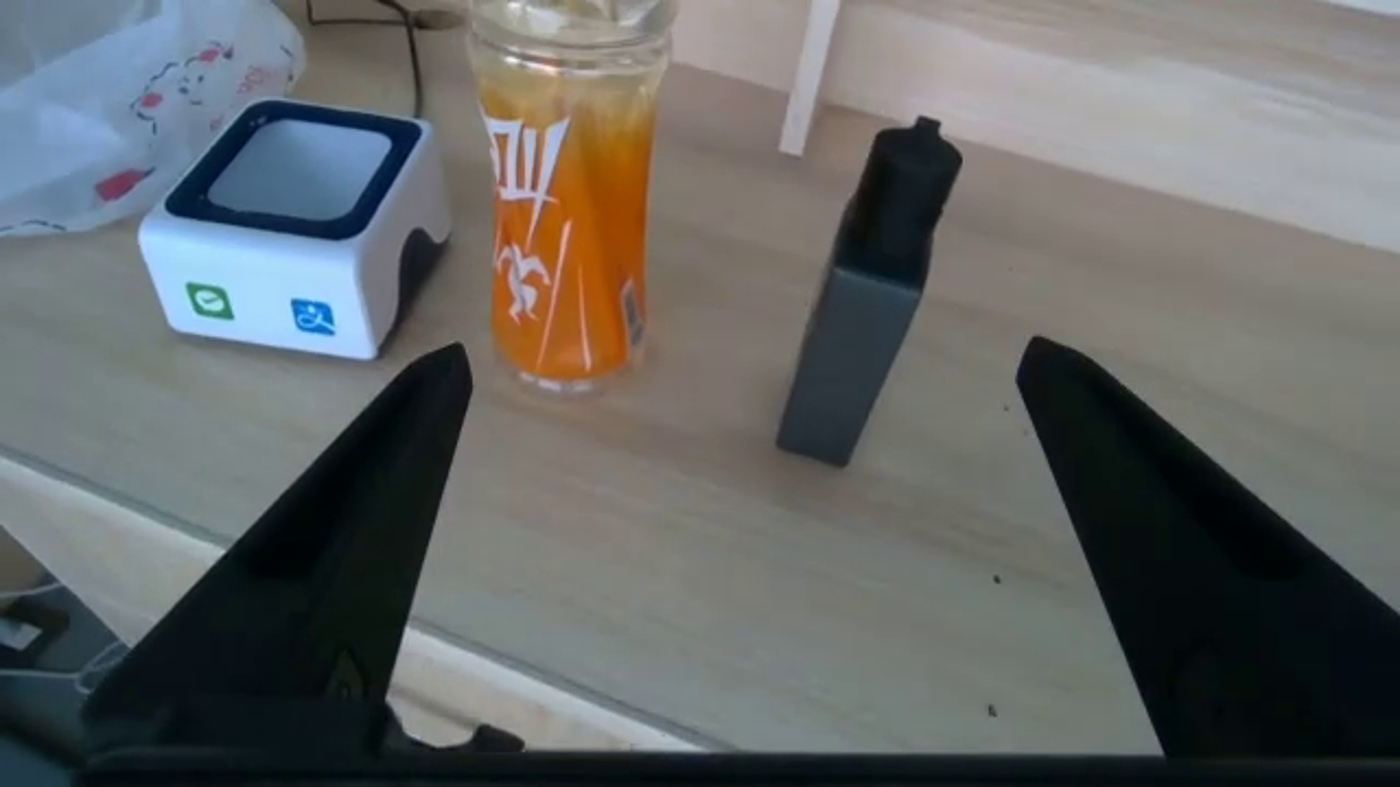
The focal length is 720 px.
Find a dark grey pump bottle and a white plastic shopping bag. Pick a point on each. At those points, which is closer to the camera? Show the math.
Dark grey pump bottle: at (867, 296), depth ≈ 24.4 cm
White plastic shopping bag: at (132, 99), depth ≈ 38.3 cm
Comparison: 24.4 < 38.3
Closer: dark grey pump bottle
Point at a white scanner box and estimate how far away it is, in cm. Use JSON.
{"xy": [285, 230], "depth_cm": 30.5}
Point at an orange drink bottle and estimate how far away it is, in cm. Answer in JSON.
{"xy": [565, 197], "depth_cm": 25.1}
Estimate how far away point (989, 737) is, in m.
0.263
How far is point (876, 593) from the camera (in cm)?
29.4
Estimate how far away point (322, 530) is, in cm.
8.2
